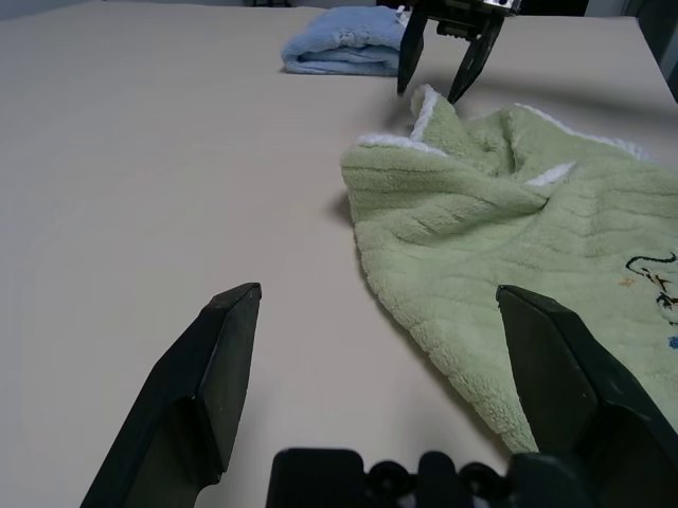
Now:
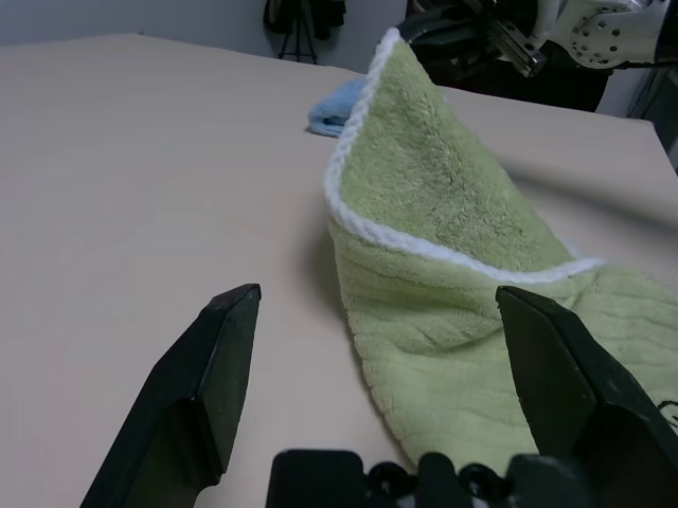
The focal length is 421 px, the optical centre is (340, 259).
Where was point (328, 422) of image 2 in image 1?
[322, 309]
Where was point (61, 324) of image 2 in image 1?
[57, 260]
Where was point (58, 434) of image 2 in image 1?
[70, 349]
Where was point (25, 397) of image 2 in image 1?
[34, 324]
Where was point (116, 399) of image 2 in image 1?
[118, 315]
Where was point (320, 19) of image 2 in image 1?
out of view
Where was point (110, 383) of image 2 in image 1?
[111, 303]
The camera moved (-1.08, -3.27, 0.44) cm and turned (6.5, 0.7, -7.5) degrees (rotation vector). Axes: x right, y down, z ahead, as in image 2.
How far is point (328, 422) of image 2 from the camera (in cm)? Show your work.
Same point in image 1: (322, 309)
Lens distortion: small
Corrected for the turn = (322, 309) rotated by (-6.5, -0.7, 7.5) degrees = (307, 355)
Shift in y = 355 - 422 = -67 px
Pixels from centre = 355 - 259 = 96 px
Depth = (focal length * move down - pixels from centre * move ahead) / shift = (421 * (-3.27) - 96 * 0.44) / (-67) = (-1376.67 - 42.24) / (-67) = -1418.91 / (-67) = 21.2 cm
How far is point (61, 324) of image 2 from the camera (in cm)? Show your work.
Same point in image 1: (57, 260)
Lens distortion: small
Corrected for the turn = (57, 260) rotated by (-6.5, -0.7, 7.5) degrees = (48, 270)
Shift in y = 270 - 324 = -54 px
Pixels from centre = 270 - 259 = 11 px
Depth = (focal length * move down - pixels from centre * move ahead) / shift = (421 * (-3.27) - 11 * 0.44) / (-54) = (-1376.67 - 4.84) / (-54) = -1381.51 / (-54) = 25.6 cm
